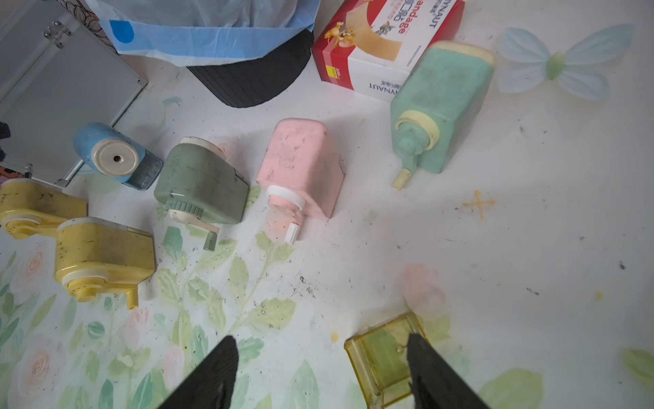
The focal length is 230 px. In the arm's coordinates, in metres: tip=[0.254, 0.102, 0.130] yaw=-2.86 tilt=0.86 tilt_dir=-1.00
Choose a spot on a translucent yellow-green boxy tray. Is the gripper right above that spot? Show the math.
Translucent yellow-green boxy tray: pixel (375, 348)
Going straight down, the gripper lands at: (365, 322)
Gap right in the picture ≈ 0.008 m
Gap up in the picture ≈ -0.019 m
Picture right, in the arm's axes = (cos(yaw), sin(yaw)) = (cos(-2.86), sin(-2.86)) = (-0.961, -0.278)
Picture up, in the arm's axes = (-sin(yaw), cos(yaw)) = (0.278, -0.961)
Move = gap right · picture right + gap up · picture up = 0.008 · (-0.961, -0.278) + (-0.019) · (0.278, -0.961) = (-0.013, 0.016) m
Goal = tip + move = (0.254, 0.102) + (-0.013, 0.016) = (0.241, 0.118) m
Length of the move = √((-0.013)² + 0.016²) = 0.021 m
Lined up (within 0.02 m)? 0.021 ≥ 0.02, so no
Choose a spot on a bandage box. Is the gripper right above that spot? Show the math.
Bandage box: pixel (373, 41)
Going straight down, the gripper lands at: (365, 322)
Gap right in the picture ≈ 0.032 m
Gap up in the picture ≈ 0.260 m
Picture right, in the arm's axes = (cos(yaw), sin(yaw)) = (cos(-2.86), sin(-2.86)) = (-0.961, -0.278)
Picture up, in the arm's axes = (-sin(yaw), cos(yaw)) = (0.278, -0.961)
Move = gap right · picture right + gap up · picture up = 0.032 · (-0.961, -0.278) + 0.260 · (0.278, -0.961) = (0.042, -0.259) m
Goal = tip + move = (0.254, 0.102) + (0.042, -0.259) = (0.296, -0.157) m
Length of the move = √(0.042² + (-0.259)²) = 0.262 m
Lined up (within 0.02 m)? 0.262 ≥ 0.02, so no
